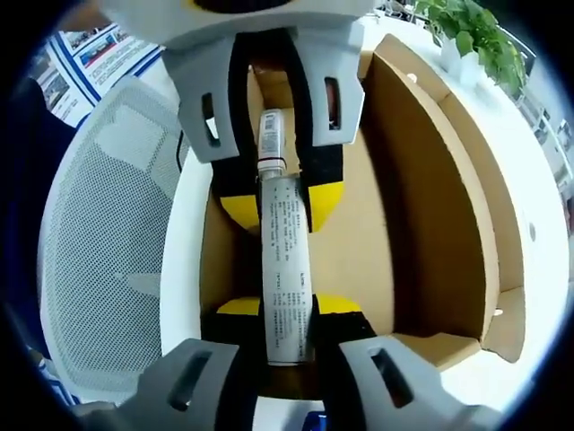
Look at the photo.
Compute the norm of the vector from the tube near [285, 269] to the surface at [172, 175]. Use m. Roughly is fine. 0.24
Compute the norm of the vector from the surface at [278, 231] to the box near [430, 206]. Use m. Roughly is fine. 0.11
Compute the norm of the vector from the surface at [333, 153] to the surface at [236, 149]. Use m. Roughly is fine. 0.05
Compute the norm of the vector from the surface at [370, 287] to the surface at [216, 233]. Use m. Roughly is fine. 0.13
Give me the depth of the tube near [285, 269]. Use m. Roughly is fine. 0.11
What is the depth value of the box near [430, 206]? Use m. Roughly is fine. 0.11
